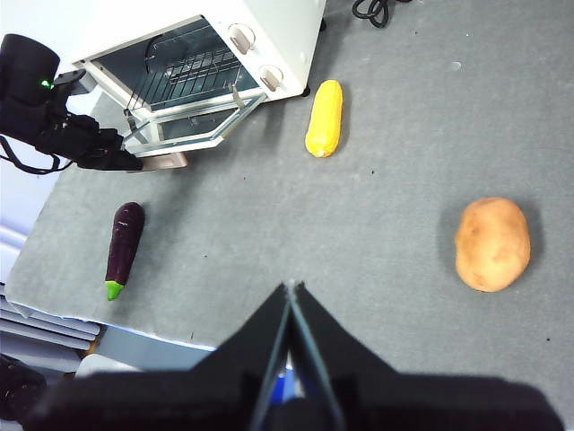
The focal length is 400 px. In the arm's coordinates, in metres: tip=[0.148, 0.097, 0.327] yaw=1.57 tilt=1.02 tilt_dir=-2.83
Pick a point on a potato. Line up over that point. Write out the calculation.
Potato: pixel (492, 243)
Where the gripper would land: (446, 411)
Gap right in the image ≈ 0.074 m
Gap up in the image ≈ 0.125 m
Image right, in the arm's axes = (cos(yaw), sin(yaw)) = (cos(1.57), sin(1.57)) = (0.001, 1.000)
Image up, in the arm's axes = (-sin(yaw), cos(yaw)) = (-1.000, 0.001)
Move = gap right * image right + gap up * image up = 0.074 * (0.001, 1.000) + 0.125 * (-1.000, 0.001) = (-0.125, 0.074) m
Target = tip + move = (0.148, 0.097) + (-0.125, 0.074) = (0.023, 0.171) m
Distance to move = sqrt((-0.125)^2 + 0.074^2) = 0.145 m
Already lined up (within 0.02 m)? 0.145 >= 0.02, so no
